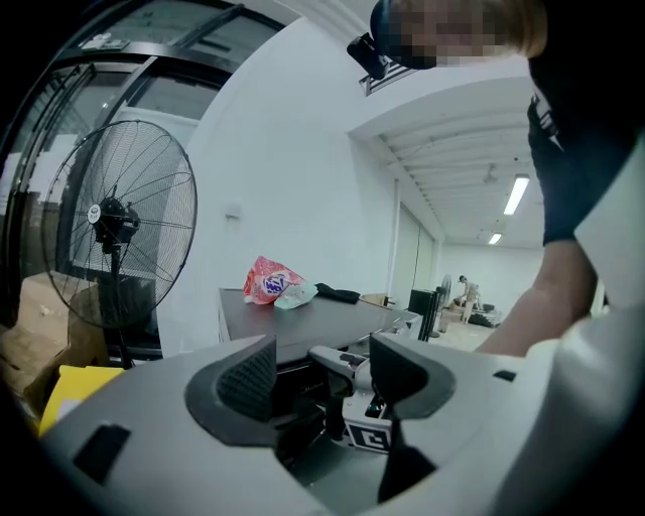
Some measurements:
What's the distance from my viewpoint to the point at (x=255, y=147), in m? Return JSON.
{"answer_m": 0.82}
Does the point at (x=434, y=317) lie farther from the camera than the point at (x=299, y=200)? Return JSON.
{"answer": true}
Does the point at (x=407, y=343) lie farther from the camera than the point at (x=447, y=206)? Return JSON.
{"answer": false}
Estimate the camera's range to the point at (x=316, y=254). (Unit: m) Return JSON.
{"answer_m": 1.23}
